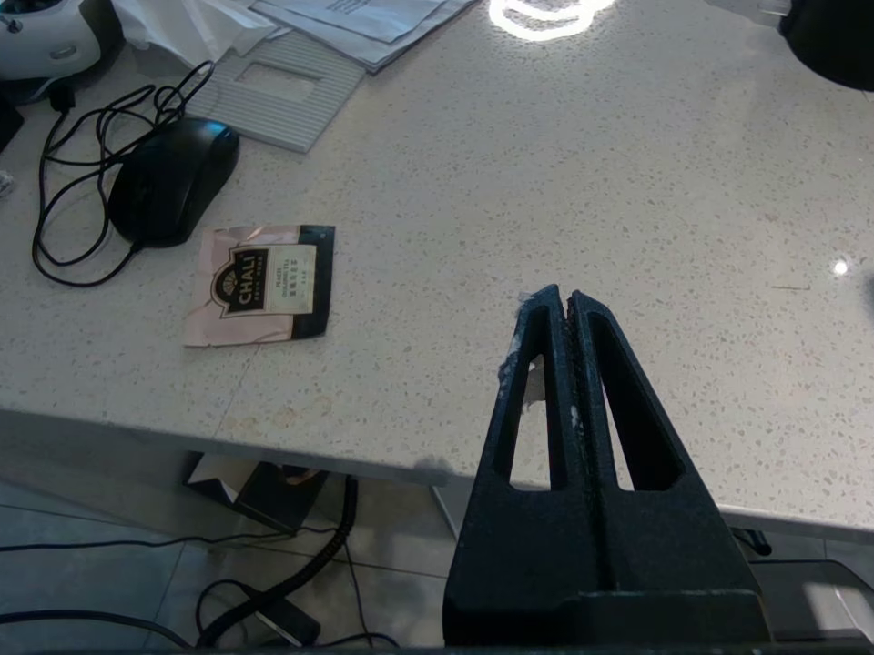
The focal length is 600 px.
**Could you tell me whether the black mouse seen at (178,166) would fit into a gap 140mm wide? Reply YES or NO.**
YES

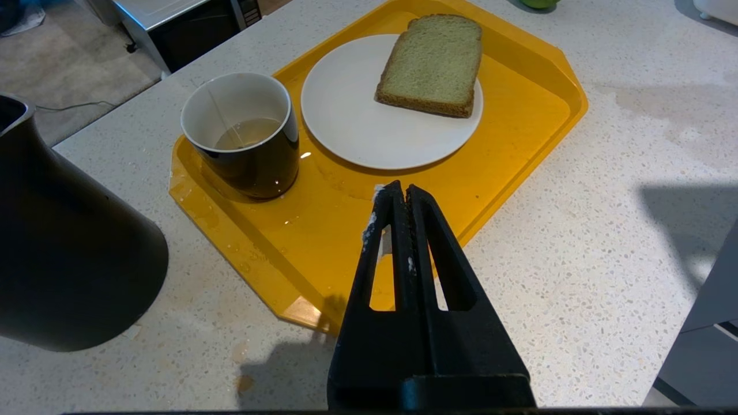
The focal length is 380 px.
**Could you tell me whether the dark mug seen at (252,154) would fit into a gap 80mm wide? Reply YES or NO.**
NO

